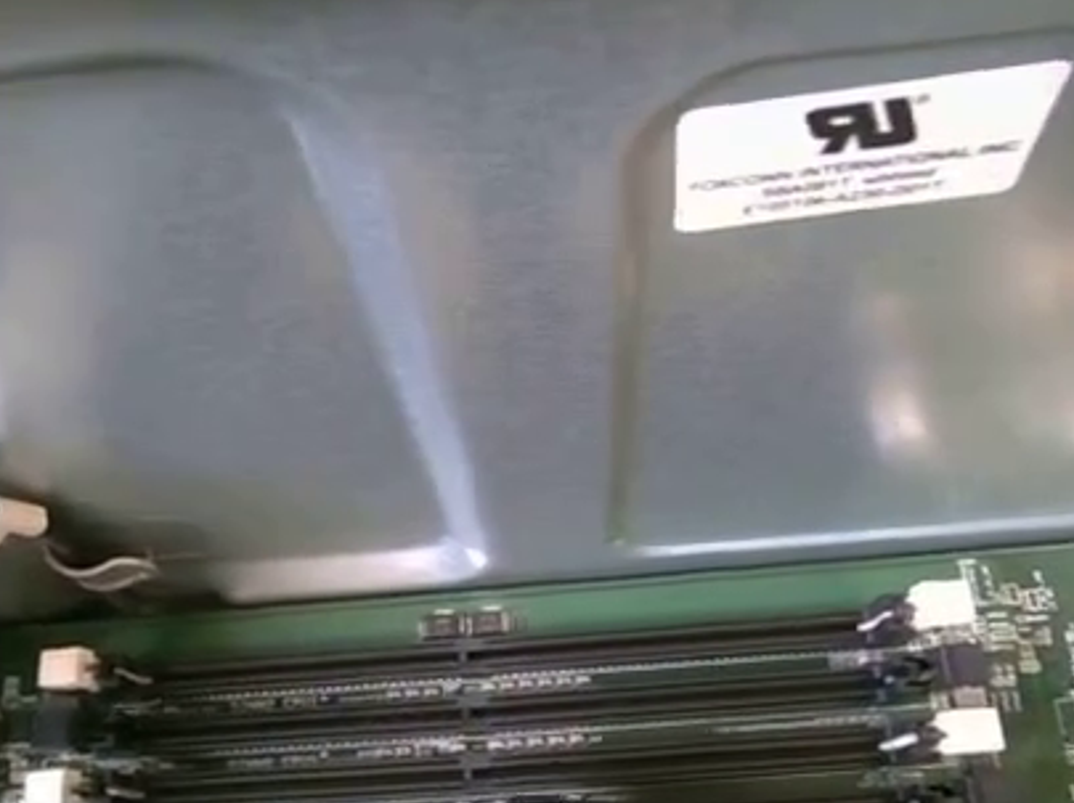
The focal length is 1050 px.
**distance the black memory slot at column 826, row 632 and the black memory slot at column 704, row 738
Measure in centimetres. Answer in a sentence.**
The Euclidean distance from the black memory slot at column 826, row 632 to the black memory slot at column 704, row 738 measures 2.8 centimeters.

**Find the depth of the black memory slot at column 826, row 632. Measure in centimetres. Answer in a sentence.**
The range from the camera to the black memory slot at column 826, row 632 is 18.1 centimeters.

